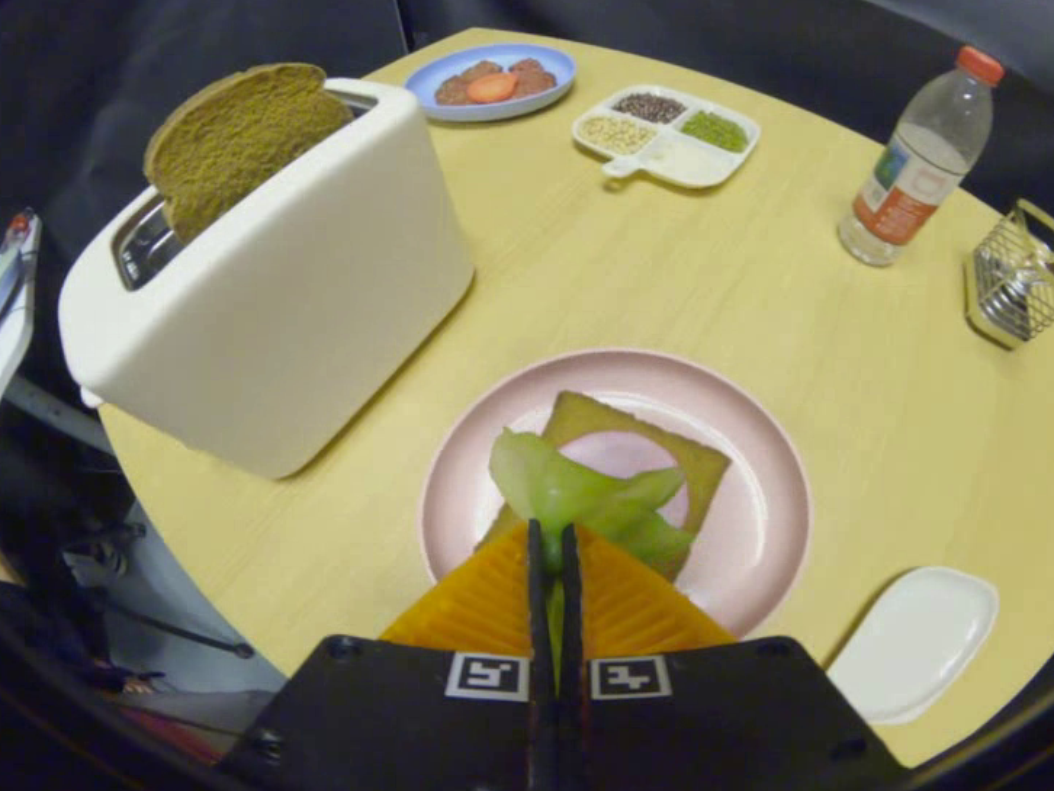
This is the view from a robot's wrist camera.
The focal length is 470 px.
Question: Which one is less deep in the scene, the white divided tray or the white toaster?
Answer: The white toaster

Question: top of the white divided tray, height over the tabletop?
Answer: About 22 millimeters

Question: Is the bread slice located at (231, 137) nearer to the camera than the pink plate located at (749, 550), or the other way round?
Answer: The bread slice

